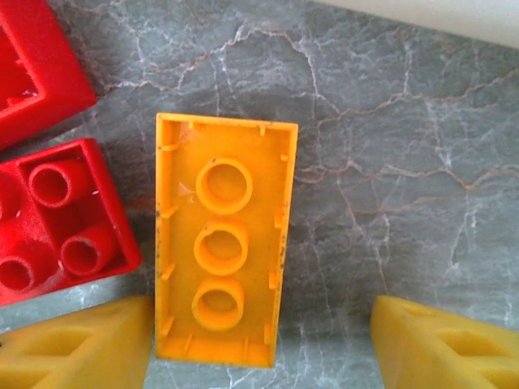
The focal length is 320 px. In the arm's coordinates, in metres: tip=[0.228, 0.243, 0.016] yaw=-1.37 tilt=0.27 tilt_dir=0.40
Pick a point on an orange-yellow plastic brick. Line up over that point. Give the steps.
Orange-yellow plastic brick: pixel (220, 243)
Spot straight below the gripper: (264, 311)
Gap right in the image ≈ -0.010 m
Gap up in the image ≈ 0.025 m
Image right, in the arm's axes = (cos(yaw), sin(yaw)) = (cos(-1.37), sin(-1.37)) = (0.199, -0.980)
Image up, in the arm's axes = (-sin(yaw), cos(yaw)) = (0.980, 0.199)
Move = gap right × image right + gap up × image up = -0.010 × (0.199, -0.980) + 0.025 × (0.980, 0.199) = (0.023, 0.015) m
Goal = tip + move = (0.228, 0.243) + (0.023, 0.015) = (0.251, 0.258) m
Distance to move = √(0.023² + 0.015²) = 0.027 m
Lined up before moving (within 0.02 m)? 0.027 ≥ 0.02, so no
